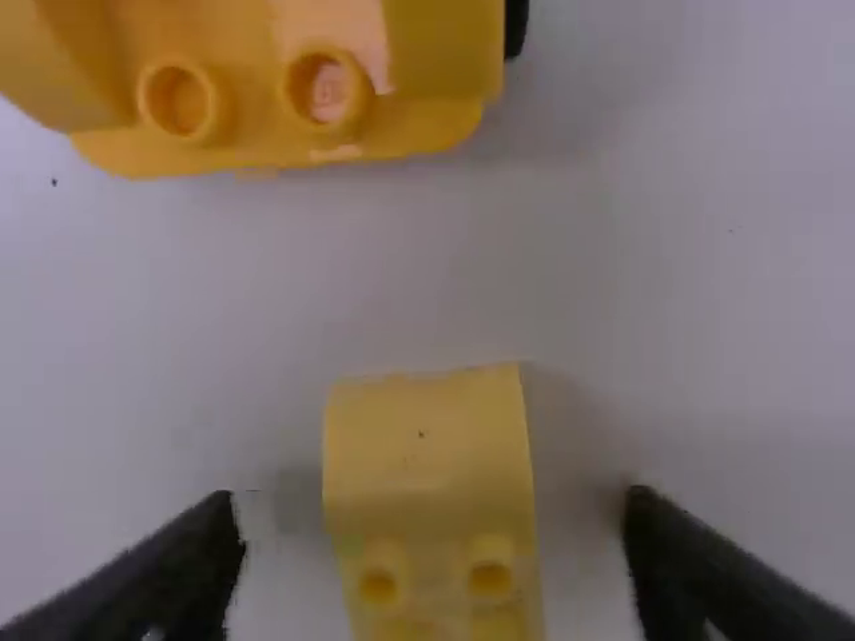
Which direction along each gripper axis, and how far, to get the fingertips on the small pale-yellow block at (430, 461)? A rough figure will do.
Answer:
0mm left; 24mm up; 12mm back
